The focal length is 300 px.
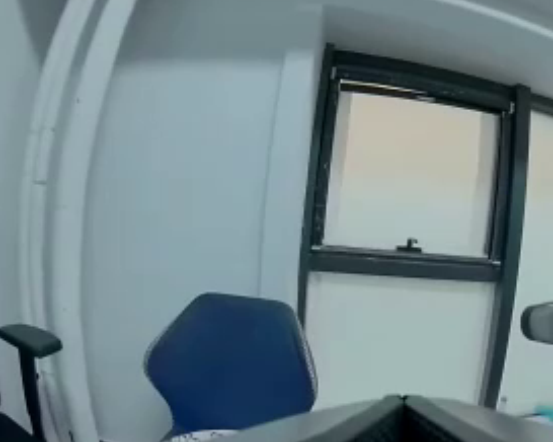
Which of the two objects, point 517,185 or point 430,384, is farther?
point 430,384

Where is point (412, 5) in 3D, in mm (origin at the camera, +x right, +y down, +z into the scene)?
(432, -818, 934)

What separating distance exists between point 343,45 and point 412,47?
0.29 metres

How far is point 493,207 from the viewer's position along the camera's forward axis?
1154 millimetres

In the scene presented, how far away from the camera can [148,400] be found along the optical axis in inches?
43.23

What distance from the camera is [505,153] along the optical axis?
1.10m

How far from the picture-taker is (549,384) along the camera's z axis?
1.02m

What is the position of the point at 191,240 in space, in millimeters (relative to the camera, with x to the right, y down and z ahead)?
(-281, 61, 1061)

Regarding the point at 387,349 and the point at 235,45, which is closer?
the point at 235,45

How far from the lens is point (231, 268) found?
1.03 m

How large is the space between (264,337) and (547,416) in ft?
5.11

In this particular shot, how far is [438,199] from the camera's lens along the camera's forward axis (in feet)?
4.04

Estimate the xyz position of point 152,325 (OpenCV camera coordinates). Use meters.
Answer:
(-0.447, 0.352, 1.088)

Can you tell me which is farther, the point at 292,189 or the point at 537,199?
the point at 537,199

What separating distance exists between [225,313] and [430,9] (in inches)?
48.85

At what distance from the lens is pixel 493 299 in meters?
1.12

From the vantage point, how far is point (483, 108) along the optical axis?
3.708 feet

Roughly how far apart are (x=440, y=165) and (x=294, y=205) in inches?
29.17

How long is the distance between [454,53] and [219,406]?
1.51m

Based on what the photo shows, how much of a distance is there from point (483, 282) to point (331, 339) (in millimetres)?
747

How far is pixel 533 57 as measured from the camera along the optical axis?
2.819 feet
